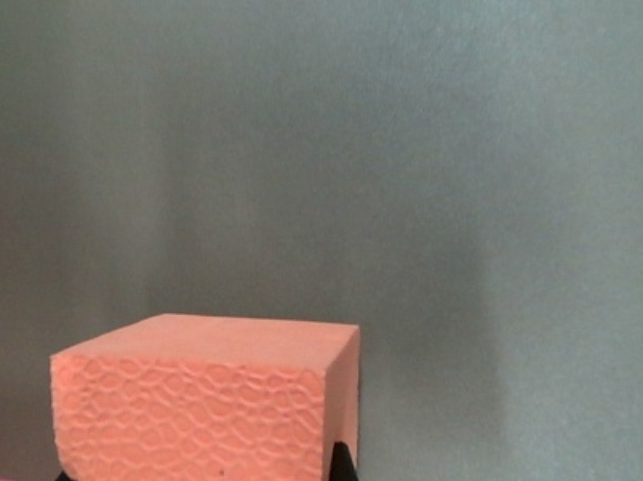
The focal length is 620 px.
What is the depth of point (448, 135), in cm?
19.2
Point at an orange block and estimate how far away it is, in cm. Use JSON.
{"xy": [197, 425], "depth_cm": 12.0}
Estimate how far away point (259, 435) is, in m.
0.12
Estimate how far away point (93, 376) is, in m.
0.13
